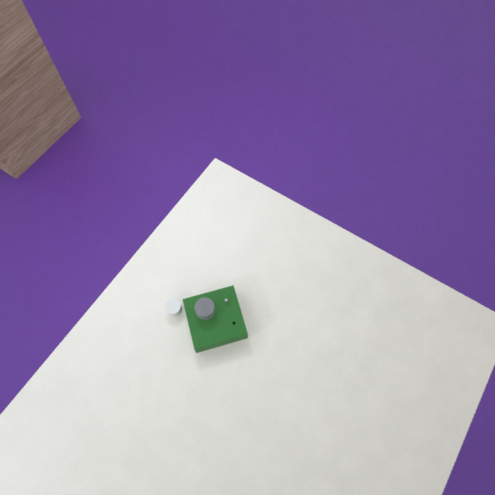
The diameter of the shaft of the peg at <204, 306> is 1.6in.
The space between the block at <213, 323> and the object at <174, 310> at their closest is 0.3in.
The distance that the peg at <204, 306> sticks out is 1.0in.
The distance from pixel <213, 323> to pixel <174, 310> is 3.6in.
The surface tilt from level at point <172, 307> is 1°.
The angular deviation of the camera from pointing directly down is 25°.
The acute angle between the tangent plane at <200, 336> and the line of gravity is 90°.
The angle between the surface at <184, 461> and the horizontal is 0°.
